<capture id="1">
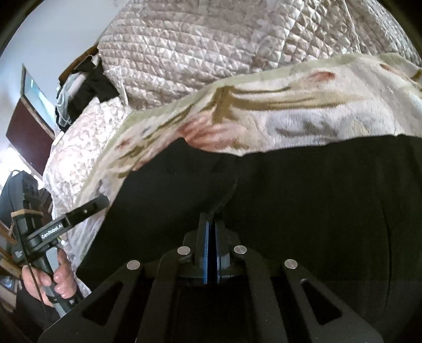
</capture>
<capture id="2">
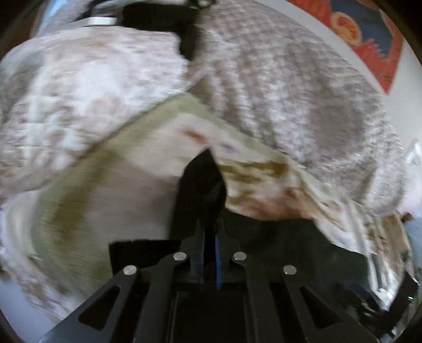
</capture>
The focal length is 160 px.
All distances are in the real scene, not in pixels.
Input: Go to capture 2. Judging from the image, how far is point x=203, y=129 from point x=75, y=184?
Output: about 27.3 centimeters
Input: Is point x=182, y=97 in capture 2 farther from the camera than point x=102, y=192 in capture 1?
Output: yes
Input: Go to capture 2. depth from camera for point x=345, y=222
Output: about 36.9 centimeters
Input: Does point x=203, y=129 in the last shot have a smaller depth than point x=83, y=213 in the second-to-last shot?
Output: no
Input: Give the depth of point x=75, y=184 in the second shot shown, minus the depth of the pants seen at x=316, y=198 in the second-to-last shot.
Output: 3.5 centimeters
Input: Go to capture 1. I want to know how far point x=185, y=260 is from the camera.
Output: about 7.2 centimeters
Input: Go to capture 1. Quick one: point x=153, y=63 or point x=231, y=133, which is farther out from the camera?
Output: point x=153, y=63
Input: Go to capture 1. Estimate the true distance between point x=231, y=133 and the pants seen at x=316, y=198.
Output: about 14.3 centimeters
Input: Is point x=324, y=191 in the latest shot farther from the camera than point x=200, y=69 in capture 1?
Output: yes
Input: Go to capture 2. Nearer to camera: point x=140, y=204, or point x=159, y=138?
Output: point x=140, y=204
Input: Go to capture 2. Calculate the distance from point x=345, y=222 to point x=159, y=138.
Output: about 56.5 centimeters
